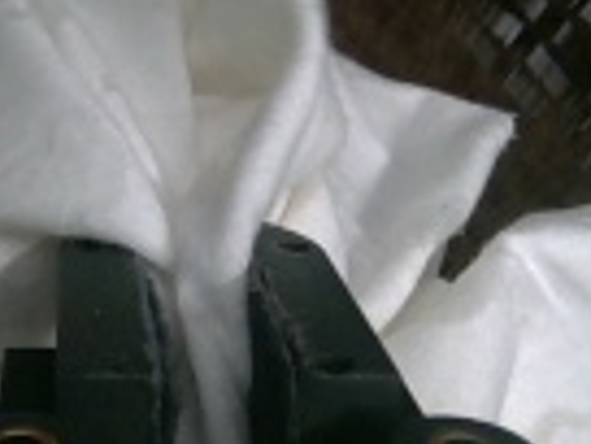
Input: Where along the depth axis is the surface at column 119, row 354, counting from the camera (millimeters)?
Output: 80 mm
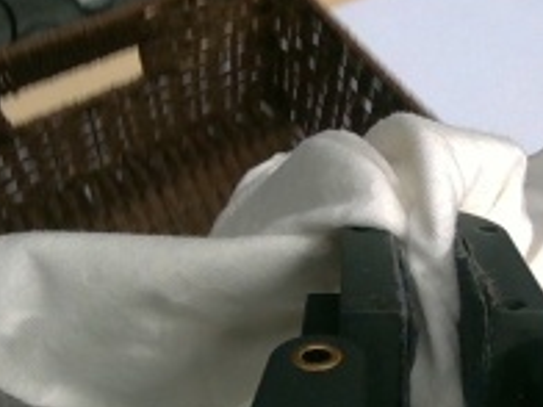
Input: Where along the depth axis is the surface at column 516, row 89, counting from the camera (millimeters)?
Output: 489 mm
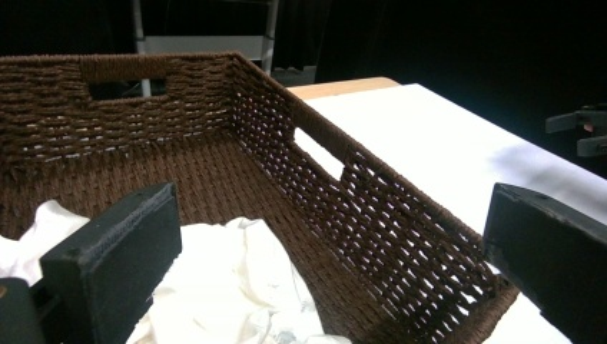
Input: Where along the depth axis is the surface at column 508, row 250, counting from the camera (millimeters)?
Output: 81 mm
